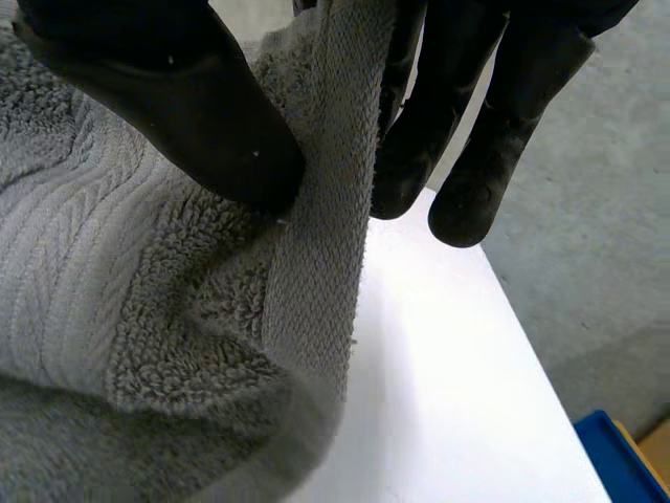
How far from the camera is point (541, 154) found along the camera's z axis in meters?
0.575

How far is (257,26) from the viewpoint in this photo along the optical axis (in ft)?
1.751

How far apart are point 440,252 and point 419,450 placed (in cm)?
24.8

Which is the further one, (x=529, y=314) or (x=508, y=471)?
(x=529, y=314)

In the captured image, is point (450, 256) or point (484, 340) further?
point (450, 256)

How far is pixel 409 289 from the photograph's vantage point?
1.024 ft

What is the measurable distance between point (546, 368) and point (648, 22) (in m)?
0.552

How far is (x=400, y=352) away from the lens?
0.792ft

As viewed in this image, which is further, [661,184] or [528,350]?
[661,184]

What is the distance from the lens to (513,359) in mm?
291

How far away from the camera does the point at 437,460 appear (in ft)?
0.607

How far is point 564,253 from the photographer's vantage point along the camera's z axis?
63.9cm

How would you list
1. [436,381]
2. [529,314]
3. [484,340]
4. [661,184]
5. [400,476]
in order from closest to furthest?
[400,476], [436,381], [484,340], [661,184], [529,314]

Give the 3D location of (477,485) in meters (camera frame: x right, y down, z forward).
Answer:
(0.066, 0.106, 0.183)

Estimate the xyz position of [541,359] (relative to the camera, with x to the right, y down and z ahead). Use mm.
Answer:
(379, 202, 739)

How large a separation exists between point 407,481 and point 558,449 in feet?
0.379

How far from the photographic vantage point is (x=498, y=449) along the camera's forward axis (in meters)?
0.208

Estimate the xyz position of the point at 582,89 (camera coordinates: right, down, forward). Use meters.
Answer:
(0.327, -0.206, 0.532)

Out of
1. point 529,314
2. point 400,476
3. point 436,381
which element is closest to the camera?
point 400,476

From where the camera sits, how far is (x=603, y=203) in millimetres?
597

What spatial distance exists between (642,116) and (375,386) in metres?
0.566

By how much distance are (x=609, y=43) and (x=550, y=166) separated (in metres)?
0.160

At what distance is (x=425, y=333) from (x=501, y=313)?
0.113 m
